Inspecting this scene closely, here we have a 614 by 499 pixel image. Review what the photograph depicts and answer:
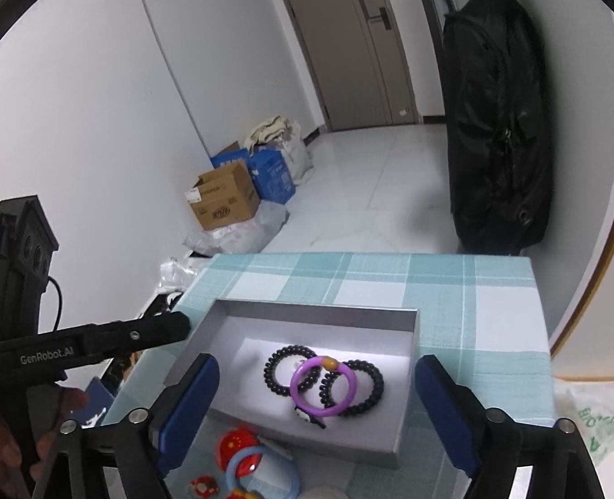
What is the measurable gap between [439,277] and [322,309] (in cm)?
14.0

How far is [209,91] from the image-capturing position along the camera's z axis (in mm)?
1292

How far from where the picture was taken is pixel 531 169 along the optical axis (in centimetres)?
27.5

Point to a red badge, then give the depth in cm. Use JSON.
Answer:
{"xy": [233, 446], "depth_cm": 17.7}

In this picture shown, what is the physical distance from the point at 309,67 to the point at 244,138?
3.696 ft

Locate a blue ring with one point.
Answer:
(287, 464)

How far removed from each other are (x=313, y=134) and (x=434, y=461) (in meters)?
2.575

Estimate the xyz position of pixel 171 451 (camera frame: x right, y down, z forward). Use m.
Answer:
(-0.040, 0.056, 0.057)

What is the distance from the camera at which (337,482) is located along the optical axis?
0.464 feet

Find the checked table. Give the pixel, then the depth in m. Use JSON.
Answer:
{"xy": [470, 284], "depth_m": 0.242}

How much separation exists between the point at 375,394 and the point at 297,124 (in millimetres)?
1651

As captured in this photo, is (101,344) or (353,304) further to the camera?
(353,304)

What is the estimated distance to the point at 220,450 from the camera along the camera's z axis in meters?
0.176

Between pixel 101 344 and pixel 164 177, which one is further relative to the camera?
pixel 164 177

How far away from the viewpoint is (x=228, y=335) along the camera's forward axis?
0.841 ft

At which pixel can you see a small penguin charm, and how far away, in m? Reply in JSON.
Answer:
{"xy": [310, 417], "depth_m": 0.181}

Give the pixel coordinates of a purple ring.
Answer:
(298, 390)

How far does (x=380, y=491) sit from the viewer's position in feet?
0.417

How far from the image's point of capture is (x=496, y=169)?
30.9 cm

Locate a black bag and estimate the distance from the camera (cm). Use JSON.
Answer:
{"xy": [497, 126], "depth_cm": 26.8}

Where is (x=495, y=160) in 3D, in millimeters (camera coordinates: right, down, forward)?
(253, -129, 302)

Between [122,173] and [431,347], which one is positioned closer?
[431,347]

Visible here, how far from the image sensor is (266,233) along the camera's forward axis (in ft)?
3.943
